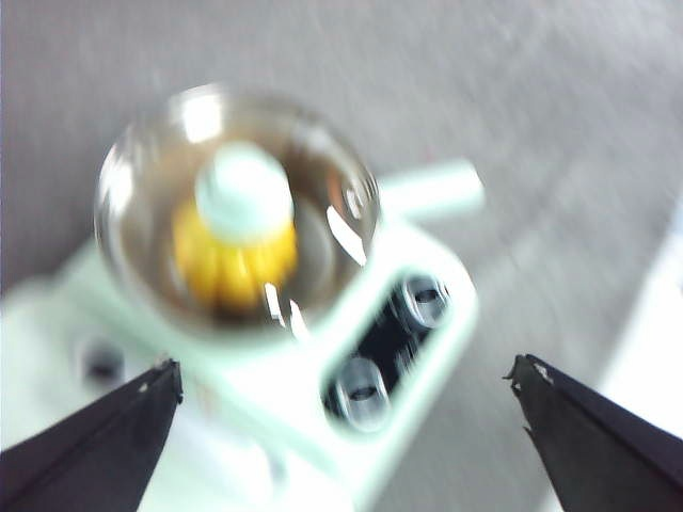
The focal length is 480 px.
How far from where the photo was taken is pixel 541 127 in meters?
0.506

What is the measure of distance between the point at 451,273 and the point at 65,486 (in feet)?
1.059

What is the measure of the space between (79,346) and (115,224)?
84mm

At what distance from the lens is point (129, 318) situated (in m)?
0.322

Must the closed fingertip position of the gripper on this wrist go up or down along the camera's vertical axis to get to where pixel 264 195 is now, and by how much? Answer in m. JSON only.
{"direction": "up", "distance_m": 0.061}

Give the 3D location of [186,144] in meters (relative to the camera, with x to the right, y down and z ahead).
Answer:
(-0.093, -0.064, 0.276)

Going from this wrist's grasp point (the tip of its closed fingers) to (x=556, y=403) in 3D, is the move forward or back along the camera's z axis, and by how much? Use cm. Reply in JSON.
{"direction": "back", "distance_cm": 2.3}

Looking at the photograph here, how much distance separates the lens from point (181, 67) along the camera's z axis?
0.463m

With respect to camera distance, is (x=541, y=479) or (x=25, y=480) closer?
(x=25, y=480)

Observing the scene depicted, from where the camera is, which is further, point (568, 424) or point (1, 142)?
point (1, 142)

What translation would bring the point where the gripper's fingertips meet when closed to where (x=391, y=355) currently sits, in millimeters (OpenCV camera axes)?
(29, 41, 221)

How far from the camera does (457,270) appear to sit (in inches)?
14.93

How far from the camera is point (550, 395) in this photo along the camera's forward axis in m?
0.102

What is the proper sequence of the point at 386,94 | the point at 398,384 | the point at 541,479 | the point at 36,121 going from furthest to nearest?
the point at 386,94 > the point at 36,121 > the point at 541,479 > the point at 398,384

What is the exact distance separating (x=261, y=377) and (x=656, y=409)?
0.347 meters

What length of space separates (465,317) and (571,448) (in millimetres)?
276

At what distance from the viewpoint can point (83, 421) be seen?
0.091 metres

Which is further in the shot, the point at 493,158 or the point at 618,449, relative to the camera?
the point at 493,158

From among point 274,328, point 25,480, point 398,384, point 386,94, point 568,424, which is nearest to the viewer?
point 25,480

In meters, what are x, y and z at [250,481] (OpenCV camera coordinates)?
(-0.057, 0.129, 0.278)

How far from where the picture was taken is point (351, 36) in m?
0.507

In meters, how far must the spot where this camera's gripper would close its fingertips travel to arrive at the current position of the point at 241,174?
0.145

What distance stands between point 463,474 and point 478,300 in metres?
0.144

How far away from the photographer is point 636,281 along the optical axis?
18.26 inches

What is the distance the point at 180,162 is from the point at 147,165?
1.8cm

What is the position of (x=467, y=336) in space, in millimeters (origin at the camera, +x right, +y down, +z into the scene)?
(103, 70, 422)

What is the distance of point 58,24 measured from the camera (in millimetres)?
459
